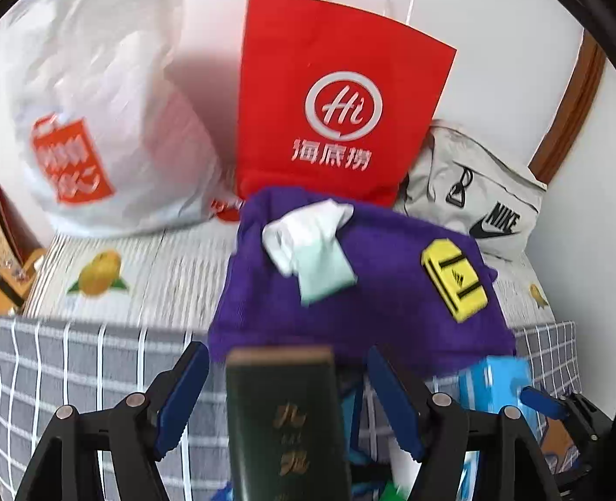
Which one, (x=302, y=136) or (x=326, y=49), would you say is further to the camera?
(x=302, y=136)

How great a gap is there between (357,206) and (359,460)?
29.5cm

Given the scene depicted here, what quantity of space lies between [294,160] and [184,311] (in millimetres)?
214

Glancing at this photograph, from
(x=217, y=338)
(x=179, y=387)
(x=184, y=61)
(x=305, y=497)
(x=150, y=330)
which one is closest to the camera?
(x=179, y=387)

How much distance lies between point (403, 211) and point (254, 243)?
0.905 feet

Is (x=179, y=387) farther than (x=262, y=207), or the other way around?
(x=262, y=207)

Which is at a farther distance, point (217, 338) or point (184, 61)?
point (184, 61)

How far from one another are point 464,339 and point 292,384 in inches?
9.52

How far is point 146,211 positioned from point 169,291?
90mm

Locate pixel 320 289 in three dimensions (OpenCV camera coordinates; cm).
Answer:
(1.3, 3.9, 26.5)

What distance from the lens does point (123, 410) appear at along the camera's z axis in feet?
0.181

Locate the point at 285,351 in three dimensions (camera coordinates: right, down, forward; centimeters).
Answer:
(-1.5, 7.0, 17.6)

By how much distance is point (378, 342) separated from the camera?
0.256 metres

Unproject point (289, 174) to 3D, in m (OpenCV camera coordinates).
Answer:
(-0.023, -0.097, 0.331)

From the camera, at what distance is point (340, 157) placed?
314 millimetres

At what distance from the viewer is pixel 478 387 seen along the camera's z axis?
0.215 meters

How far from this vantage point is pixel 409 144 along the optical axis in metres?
0.303

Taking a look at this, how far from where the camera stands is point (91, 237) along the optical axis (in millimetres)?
256

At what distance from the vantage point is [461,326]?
0.963 ft

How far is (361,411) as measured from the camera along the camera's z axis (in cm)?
21.0

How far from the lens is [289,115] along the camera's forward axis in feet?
0.876

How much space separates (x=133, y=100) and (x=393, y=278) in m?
0.330

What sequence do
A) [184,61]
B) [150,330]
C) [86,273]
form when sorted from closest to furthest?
[150,330] < [86,273] < [184,61]
